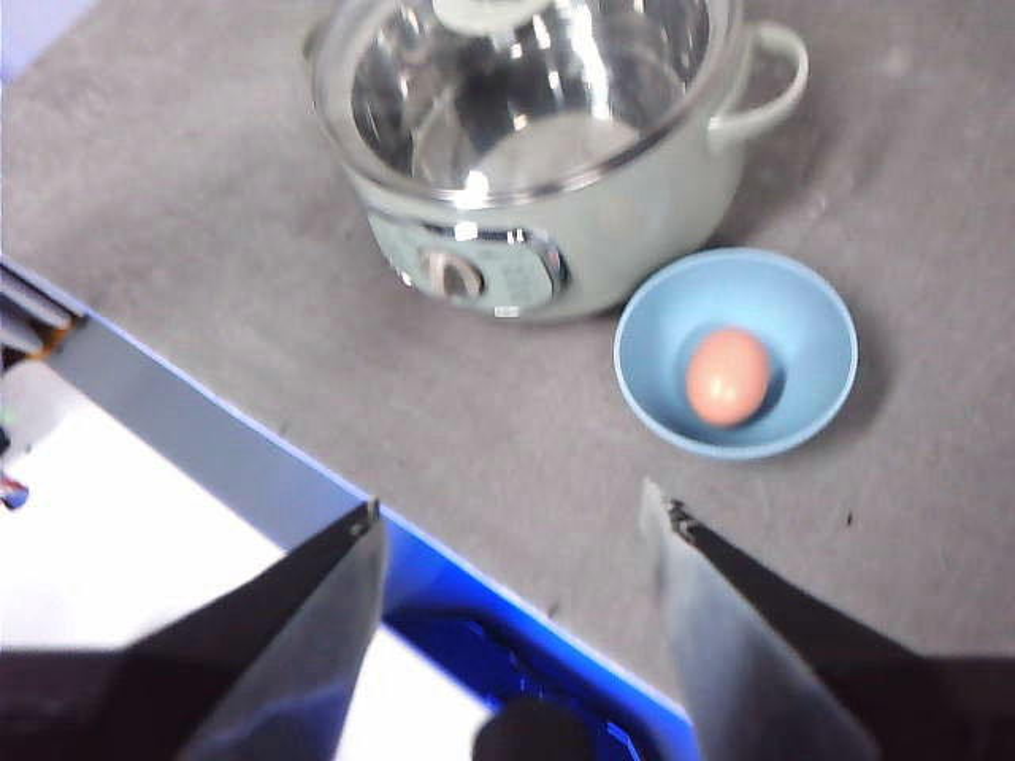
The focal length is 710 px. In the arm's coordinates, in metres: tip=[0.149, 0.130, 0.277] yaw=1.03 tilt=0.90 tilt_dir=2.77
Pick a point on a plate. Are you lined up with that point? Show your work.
Plate: pixel (800, 300)
Where the gripper would land if it went straight down: (619, 683)
Gap right in the image ~ 0.111 m
Gap up in the image ~ 0.186 m
Image right, in the arm's axes = (cos(yaw), sin(yaw)) = (cos(1.03), sin(1.03)) = (0.515, 0.857)
Image up, in the arm's axes = (-sin(yaw), cos(yaw)) = (-0.857, 0.515)
Move = gap right * image right + gap up * image up = 0.111 * (0.515, 0.857) + 0.186 * (-0.857, 0.515) = (-0.102, 0.191) m
Target = tip + move = (0.149, 0.130) + (-0.102, 0.191) = (0.047, 0.321) m
Distance to move = sqrt((-0.102)**2 + 0.191**2) = 0.217 m
Lined up (within 0.02 m)? 0.217 >= 0.02, so no
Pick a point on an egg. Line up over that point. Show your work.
Egg: pixel (730, 373)
Where the gripper would land if it went straight down: (619, 683)
Gap right in the image ~ 0.070 m
Gap up in the image ~ 0.147 m
Image right, in the arm's axes = (cos(yaw), sin(yaw)) = (cos(1.03), sin(1.03)) = (0.515, 0.857)
Image up, in the arm's axes = (-sin(yaw), cos(yaw)) = (-0.857, 0.515)
Move = gap right * image right + gap up * image up = 0.070 * (0.515, 0.857) + 0.147 * (-0.857, 0.515) = (-0.090, 0.136) m
Target = tip + move = (0.149, 0.130) + (-0.090, 0.136) = (0.059, 0.266) m
Distance to move = sqrt((-0.090)**2 + 0.136**2) = 0.163 m
Lined up before moving (within 0.02 m)? 0.163 >= 0.02, so no
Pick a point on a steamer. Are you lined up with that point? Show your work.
Steamer: pixel (635, 205)
Where the gripper would land if it went straight down: (619, 683)
Gap right in the image ~ 0.027 m
Gap up in the image ~ 0.211 m
Image right, in the arm's axes = (cos(yaw), sin(yaw)) = (cos(1.03), sin(1.03)) = (0.515, 0.857)
Image up, in the arm's axes = (-sin(yaw), cos(yaw)) = (-0.857, 0.515)
Move = gap right * image right + gap up * image up = 0.027 * (0.515, 0.857) + 0.211 * (-0.857, 0.515) = (-0.167, 0.132) m
Target = tip + move = (0.149, 0.130) + (-0.167, 0.132) = (-0.018, 0.262) m
Distance to move = sqrt((-0.167)**2 + 0.132**2) = 0.213 m
Lined up (within 0.02 m)? 0.213 >= 0.02, so no
